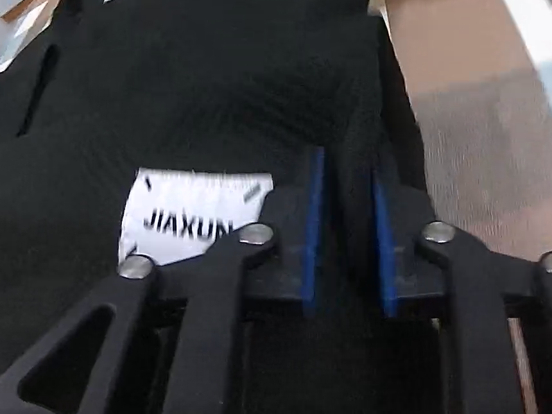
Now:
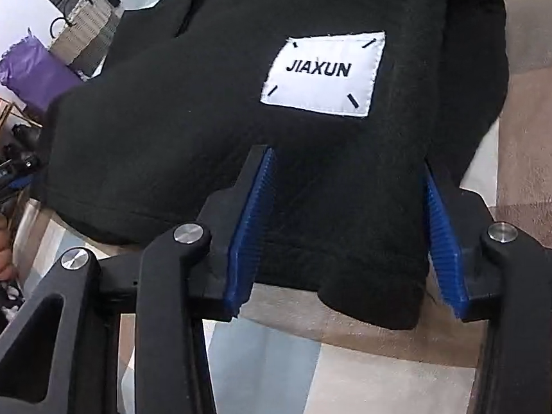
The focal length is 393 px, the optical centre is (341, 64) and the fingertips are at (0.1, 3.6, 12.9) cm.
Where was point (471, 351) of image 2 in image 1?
out of view
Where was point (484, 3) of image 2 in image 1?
[394, 130]
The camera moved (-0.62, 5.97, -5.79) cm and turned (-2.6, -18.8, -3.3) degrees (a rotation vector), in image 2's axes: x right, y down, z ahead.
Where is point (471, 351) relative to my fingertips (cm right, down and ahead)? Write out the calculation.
Match in image 1: out of view, so can't triangulate
Depth ≈ 11.1 cm
Right of the camera ≈ 4.8 cm
Down from the camera ≈ 10.6 cm
Offset = (right, down, depth) − fingertips = (4.8, 10.6, 11.1) − (0.1, 3.6, 12.9) = (4.7, 7.0, -1.8) cm
Between the fingers? no
